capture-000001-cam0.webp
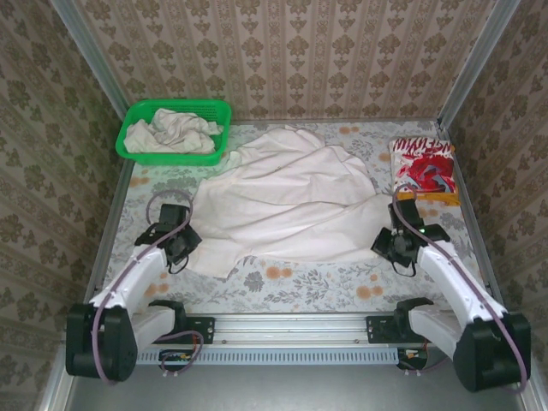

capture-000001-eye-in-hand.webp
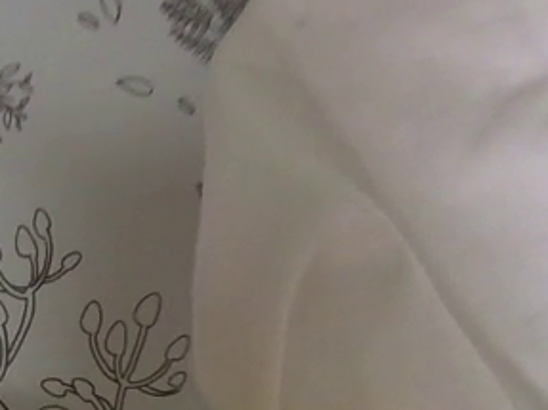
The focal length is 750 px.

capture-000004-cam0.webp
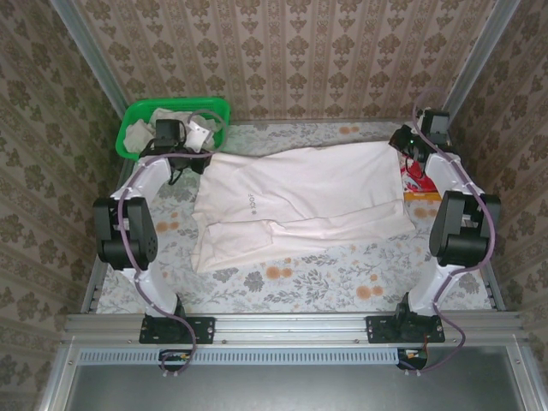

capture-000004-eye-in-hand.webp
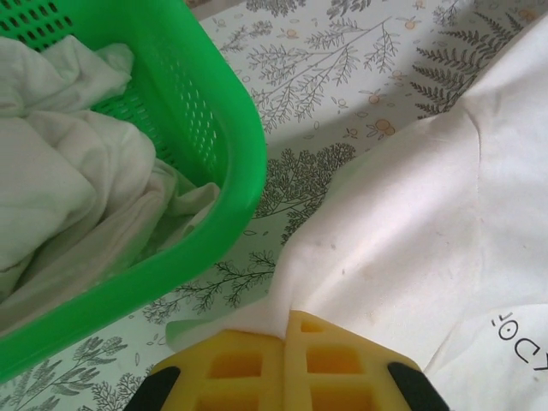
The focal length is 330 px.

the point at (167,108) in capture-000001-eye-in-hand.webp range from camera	13 cm
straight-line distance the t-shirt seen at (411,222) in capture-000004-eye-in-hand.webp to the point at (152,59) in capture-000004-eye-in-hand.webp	21 cm
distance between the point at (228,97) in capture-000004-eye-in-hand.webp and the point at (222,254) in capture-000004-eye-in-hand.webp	7 cm
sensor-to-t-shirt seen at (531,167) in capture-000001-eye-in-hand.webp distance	14 cm
